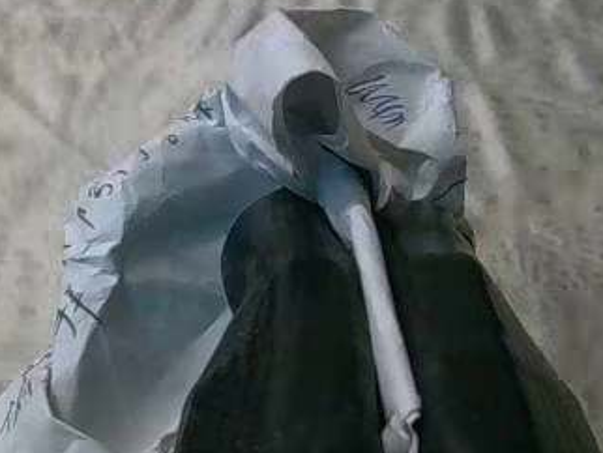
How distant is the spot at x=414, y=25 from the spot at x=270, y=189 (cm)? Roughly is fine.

41 cm.

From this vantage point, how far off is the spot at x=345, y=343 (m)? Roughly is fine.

0.07 m.

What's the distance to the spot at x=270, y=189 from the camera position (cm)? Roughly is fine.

10 cm.

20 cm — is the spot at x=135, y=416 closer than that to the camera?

Yes.

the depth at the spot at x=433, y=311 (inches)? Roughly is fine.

3 in.

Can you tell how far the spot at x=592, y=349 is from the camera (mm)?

251 mm.

